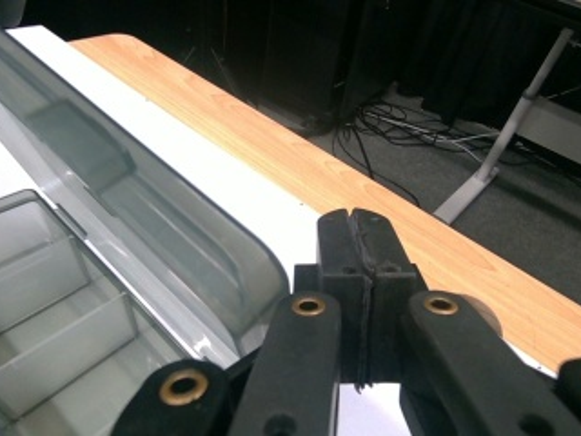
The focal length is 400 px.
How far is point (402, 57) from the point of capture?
71.79 inches

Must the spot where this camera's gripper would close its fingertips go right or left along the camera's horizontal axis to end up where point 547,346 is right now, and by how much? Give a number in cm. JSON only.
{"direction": "right", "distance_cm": 17.2}

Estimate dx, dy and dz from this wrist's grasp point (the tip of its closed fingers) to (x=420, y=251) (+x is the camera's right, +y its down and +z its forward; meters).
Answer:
(0.094, 0.022, 0.216)

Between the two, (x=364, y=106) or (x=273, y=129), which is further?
(x=364, y=106)

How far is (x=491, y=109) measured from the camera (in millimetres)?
1779

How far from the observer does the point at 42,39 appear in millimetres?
455

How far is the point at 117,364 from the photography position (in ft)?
0.695

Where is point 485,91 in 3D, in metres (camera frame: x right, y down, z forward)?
(0.894, -0.578, 1.745)

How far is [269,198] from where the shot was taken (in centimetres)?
31.9

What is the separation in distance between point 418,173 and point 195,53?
3.121 feet

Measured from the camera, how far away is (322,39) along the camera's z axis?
1349mm

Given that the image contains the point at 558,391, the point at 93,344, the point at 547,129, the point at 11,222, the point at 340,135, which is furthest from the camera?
the point at 340,135

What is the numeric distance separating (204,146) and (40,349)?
0.222 metres

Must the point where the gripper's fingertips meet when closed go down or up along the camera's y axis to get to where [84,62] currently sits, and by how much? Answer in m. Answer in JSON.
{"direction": "up", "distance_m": 0.173}

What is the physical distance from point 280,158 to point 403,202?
0.419 feet

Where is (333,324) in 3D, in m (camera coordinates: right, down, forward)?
(0.007, 0.018, 0.066)

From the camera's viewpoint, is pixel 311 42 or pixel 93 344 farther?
pixel 311 42

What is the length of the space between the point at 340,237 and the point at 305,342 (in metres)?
0.036

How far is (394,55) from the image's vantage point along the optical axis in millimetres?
1702

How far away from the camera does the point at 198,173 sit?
0.331 metres

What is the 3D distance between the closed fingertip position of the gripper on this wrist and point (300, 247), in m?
0.176

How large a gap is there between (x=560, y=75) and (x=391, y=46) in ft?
2.086

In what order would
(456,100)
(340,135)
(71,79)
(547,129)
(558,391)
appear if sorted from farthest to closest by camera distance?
(456,100)
(340,135)
(547,129)
(71,79)
(558,391)

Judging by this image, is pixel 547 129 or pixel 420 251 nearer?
pixel 420 251

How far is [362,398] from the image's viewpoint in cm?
21.4

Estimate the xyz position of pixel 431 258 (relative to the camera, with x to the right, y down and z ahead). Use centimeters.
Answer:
(11.8, 3.4, 32.4)

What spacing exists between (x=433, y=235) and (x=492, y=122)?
1744 millimetres
